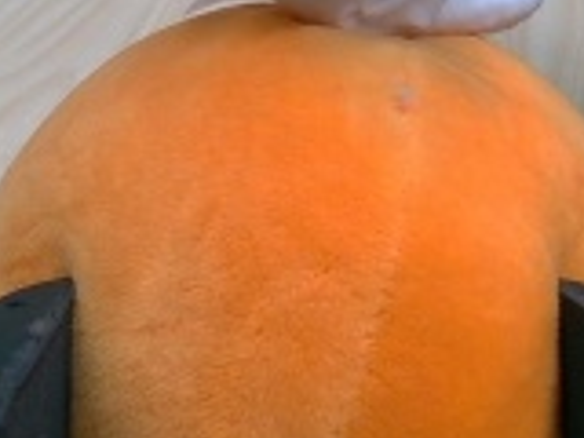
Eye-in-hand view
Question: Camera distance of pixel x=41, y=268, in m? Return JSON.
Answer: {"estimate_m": 0.095}

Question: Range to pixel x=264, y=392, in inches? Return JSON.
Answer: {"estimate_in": 3.1}

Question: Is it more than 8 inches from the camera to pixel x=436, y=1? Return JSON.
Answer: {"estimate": false}

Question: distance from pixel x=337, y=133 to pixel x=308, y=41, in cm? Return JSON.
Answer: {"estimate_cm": 1.6}

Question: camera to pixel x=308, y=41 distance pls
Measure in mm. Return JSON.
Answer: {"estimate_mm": 98}

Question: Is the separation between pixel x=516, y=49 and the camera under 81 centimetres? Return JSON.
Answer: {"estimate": true}

